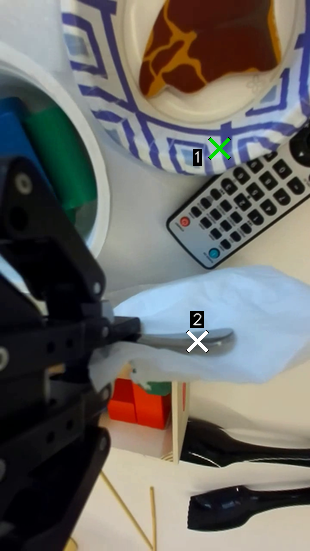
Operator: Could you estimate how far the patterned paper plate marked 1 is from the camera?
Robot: 7.6 inches.
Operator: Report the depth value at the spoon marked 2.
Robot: 6.0 inches.
